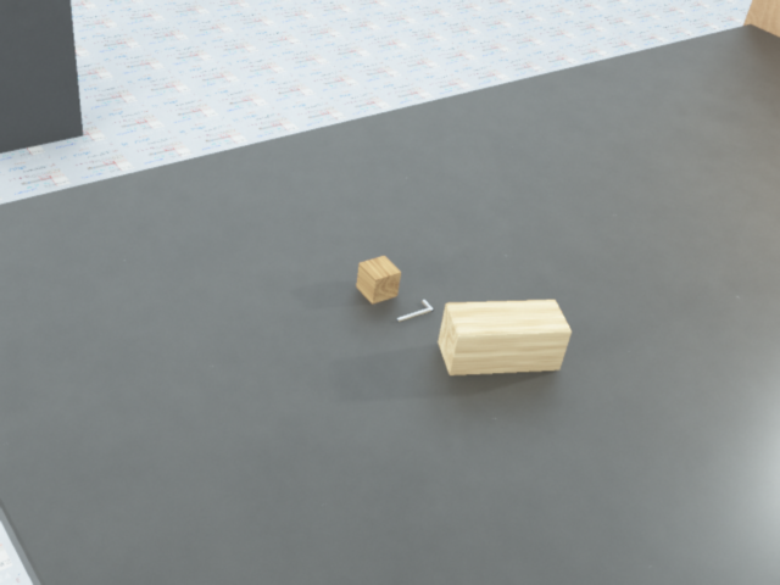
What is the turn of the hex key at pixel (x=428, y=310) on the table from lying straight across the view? 33°
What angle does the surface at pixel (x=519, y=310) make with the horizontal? 0°
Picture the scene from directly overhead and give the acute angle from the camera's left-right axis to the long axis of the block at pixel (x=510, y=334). 11°
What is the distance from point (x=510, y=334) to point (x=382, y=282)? 12.6 cm
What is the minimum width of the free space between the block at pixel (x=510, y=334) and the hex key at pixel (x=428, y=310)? 3.5 cm
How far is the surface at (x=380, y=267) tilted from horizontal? 0°
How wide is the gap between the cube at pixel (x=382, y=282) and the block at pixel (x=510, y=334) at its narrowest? 6.6 cm
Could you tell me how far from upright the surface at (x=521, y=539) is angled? 90°
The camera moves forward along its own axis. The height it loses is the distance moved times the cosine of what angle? 52°
